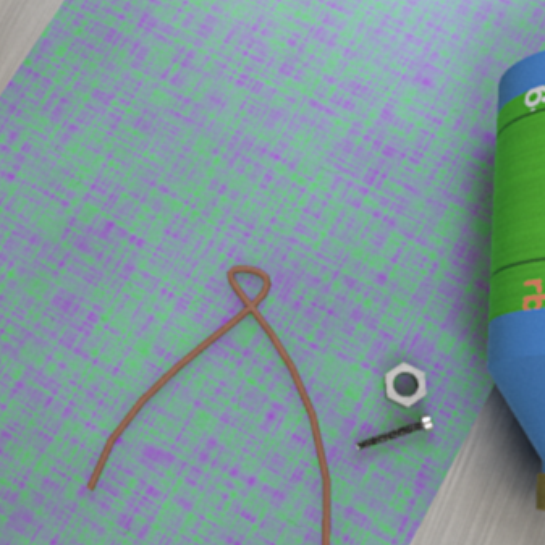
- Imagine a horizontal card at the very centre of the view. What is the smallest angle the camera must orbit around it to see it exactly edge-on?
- 74°
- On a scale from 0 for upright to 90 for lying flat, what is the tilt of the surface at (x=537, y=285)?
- 48°
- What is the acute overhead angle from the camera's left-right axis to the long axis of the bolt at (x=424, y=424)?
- 19°
